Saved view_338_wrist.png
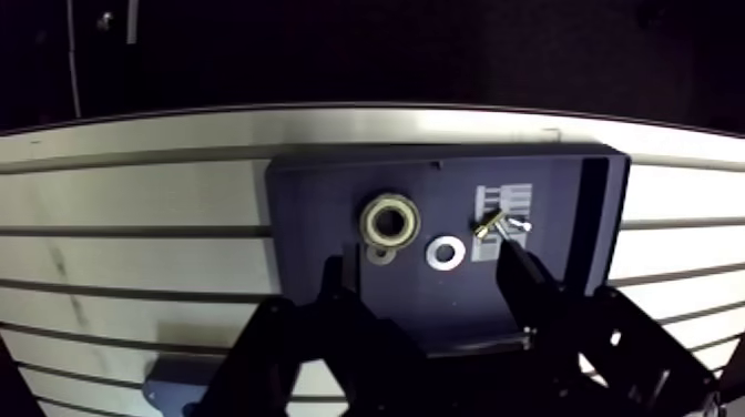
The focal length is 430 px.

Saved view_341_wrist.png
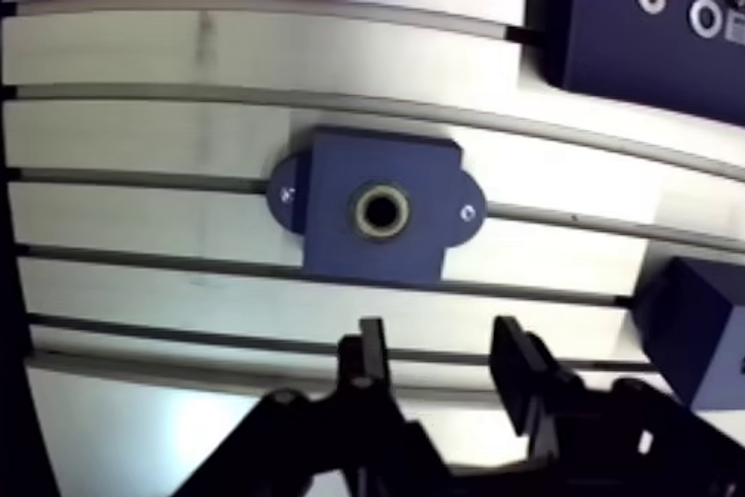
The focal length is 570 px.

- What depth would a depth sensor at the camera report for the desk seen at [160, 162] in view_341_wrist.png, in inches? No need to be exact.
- About 12 in.
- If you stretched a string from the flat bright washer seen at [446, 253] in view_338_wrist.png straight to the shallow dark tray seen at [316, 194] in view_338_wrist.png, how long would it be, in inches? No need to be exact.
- About 3 in.
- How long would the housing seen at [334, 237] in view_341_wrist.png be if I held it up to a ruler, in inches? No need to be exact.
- About 5 in.
